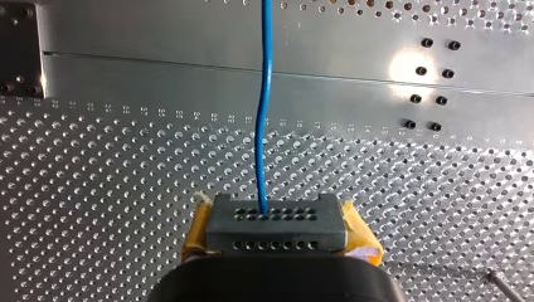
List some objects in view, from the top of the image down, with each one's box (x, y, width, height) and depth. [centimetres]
- black metal plate: [0, 3, 44, 95], 41.6 cm
- black screw: [448, 40, 13, 10], 41.0 cm
- black screw: [0, 83, 14, 11], 41.8 cm

